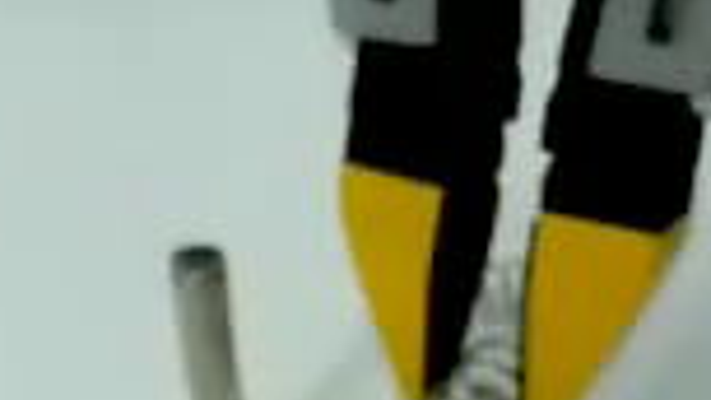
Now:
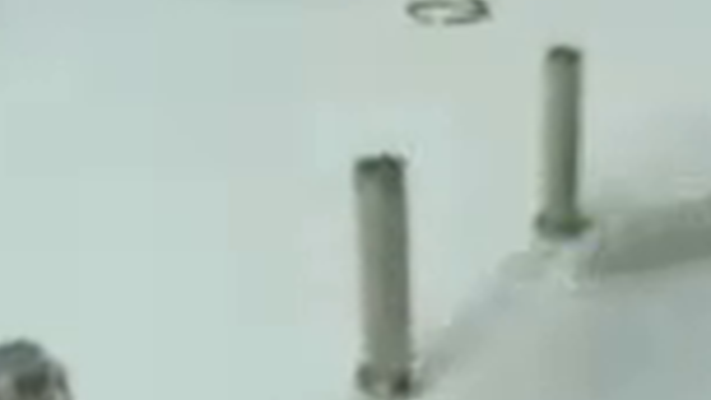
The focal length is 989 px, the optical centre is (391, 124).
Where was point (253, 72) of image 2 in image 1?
[102, 83]
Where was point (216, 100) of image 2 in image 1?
[61, 119]
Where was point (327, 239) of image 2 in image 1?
[170, 290]
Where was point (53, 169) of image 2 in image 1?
out of view
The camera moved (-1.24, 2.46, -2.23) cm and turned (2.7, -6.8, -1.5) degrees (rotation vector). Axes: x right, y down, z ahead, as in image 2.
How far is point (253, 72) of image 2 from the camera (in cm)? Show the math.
Same point in image 1: (102, 83)
Lens distortion: too large to triangulate
Depth by eye ≈ 46.3 cm
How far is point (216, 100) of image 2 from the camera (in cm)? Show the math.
Same point in image 1: (61, 119)
Lens distortion: too large to triangulate
Depth by eye ≈ 42.6 cm
